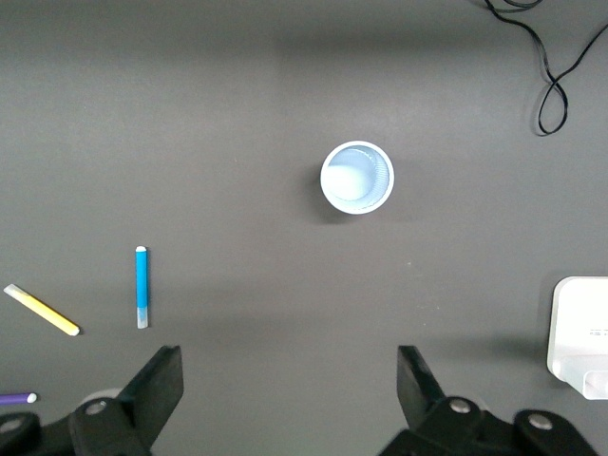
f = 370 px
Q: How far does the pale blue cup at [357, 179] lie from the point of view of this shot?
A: 53.0 centimeters.
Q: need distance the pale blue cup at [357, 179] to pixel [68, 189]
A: 44.6 centimeters.
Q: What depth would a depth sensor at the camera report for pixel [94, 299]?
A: 59.4 centimeters.
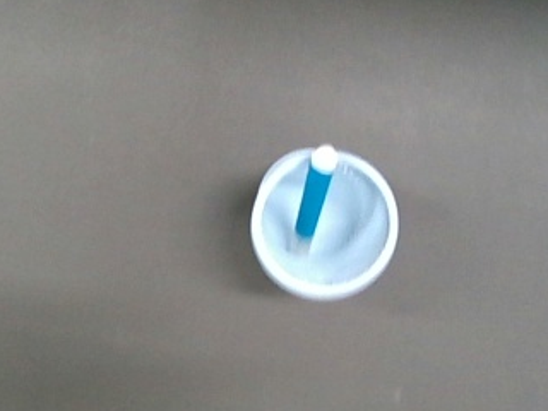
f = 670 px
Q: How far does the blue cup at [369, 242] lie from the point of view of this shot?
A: 45.3 centimeters.
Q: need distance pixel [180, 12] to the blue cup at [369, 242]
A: 21.9 centimeters.
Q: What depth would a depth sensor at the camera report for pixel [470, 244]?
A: 51.4 centimeters.
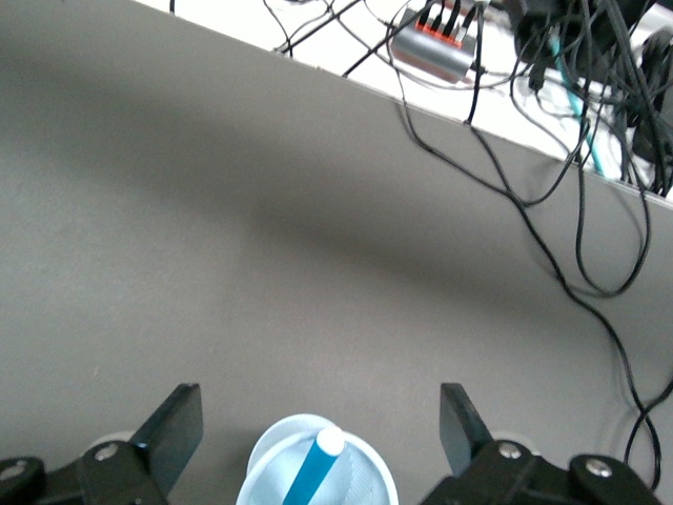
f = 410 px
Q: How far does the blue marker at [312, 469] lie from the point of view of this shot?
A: 22.8 centimeters.
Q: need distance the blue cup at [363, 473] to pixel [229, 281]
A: 18.0 centimeters.
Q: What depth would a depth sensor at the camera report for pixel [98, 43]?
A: 39.1 centimeters.
